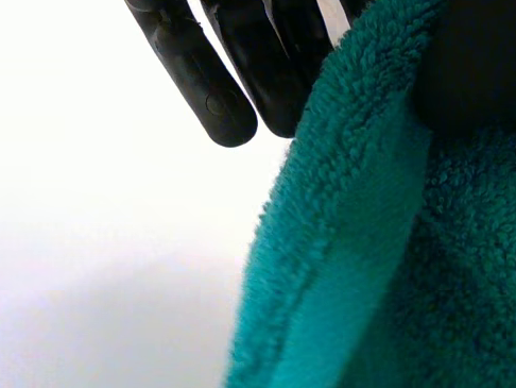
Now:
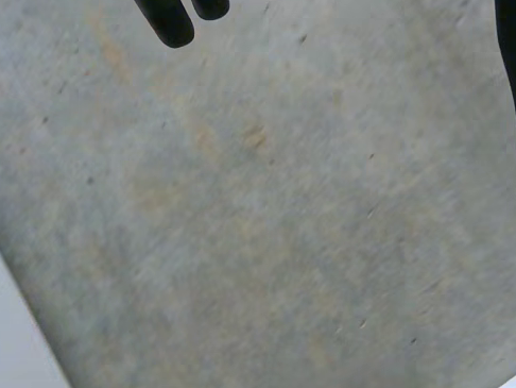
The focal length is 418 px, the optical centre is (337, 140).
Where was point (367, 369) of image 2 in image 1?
out of view
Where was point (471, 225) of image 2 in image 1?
out of view
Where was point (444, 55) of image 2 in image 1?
out of view
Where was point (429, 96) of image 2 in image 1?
out of view
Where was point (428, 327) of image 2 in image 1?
out of view
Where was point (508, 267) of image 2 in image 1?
out of view
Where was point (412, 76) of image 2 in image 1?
out of view
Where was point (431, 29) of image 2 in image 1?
out of view
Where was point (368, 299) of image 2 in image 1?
out of view
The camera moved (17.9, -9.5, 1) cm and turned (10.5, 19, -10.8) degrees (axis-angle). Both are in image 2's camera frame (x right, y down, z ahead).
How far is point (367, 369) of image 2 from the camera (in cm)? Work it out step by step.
Match in image 1: out of view, so can't triangulate
Depth by eye ≈ 49.4 cm
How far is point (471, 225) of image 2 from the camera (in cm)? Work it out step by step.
Match in image 1: out of view, so can't triangulate
Depth by eye ≈ 51.7 cm
